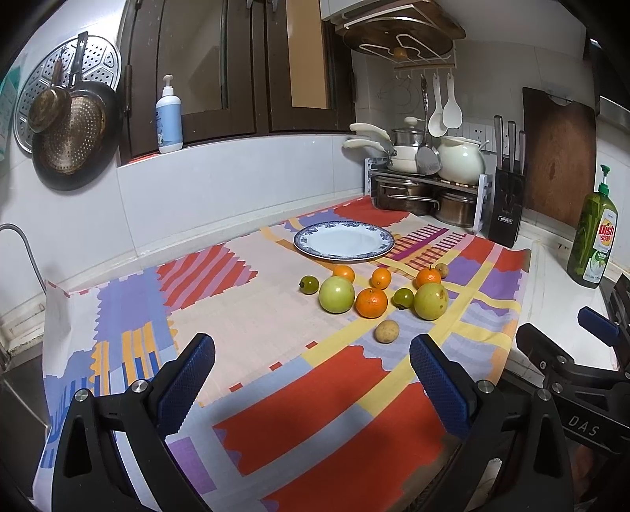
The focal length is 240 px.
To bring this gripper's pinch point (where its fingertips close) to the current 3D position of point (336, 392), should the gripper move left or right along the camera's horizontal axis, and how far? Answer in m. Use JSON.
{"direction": "right", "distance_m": 0.024}

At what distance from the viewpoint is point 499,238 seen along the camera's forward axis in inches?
19.55

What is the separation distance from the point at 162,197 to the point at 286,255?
1.003 feet

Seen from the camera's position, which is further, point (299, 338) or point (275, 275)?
point (275, 275)

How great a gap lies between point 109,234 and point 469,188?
2.887 ft

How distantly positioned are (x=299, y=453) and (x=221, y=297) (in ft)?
0.90

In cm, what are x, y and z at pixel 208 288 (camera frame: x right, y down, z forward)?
(-18.1, 3.6, 39.6)

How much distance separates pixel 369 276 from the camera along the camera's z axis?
401mm

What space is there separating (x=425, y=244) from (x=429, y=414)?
41.4 cm

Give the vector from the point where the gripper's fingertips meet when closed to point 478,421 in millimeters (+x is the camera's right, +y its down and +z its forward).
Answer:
(48, 10, -84)

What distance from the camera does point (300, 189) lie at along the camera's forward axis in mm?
661

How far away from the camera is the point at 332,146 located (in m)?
0.67

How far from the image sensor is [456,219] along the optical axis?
0.61m

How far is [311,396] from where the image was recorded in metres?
0.21

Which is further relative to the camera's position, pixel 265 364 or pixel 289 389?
pixel 265 364

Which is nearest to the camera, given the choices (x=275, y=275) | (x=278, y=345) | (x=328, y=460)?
(x=328, y=460)

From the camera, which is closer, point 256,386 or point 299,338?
point 256,386

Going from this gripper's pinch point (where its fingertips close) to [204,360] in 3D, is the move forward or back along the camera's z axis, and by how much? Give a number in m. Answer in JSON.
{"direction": "back", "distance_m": 0.035}

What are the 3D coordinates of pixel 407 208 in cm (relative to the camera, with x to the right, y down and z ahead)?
(29.3, -18.3, 68.9)

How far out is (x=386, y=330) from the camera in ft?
0.85

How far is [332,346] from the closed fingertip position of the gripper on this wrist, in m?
0.15

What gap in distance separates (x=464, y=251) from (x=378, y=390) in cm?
40.8

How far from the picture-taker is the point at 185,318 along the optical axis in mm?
324

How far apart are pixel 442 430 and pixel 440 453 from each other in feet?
0.08

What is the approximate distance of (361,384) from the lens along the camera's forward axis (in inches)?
8.64

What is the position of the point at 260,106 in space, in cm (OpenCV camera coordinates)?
(-14.3, -44.2, 54.9)

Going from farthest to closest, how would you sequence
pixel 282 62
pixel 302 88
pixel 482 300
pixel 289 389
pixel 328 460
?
pixel 302 88 → pixel 282 62 → pixel 482 300 → pixel 289 389 → pixel 328 460
